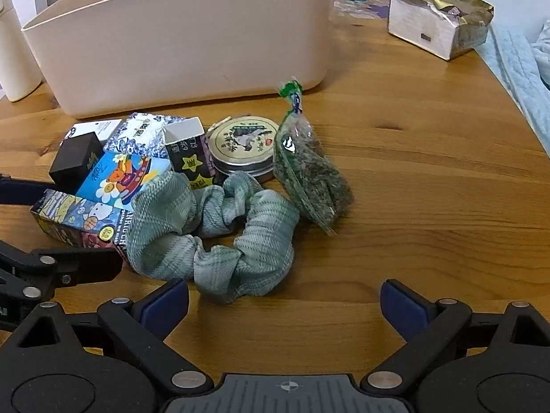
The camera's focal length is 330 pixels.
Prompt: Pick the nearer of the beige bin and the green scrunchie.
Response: the green scrunchie

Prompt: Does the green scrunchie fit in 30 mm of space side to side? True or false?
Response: False.

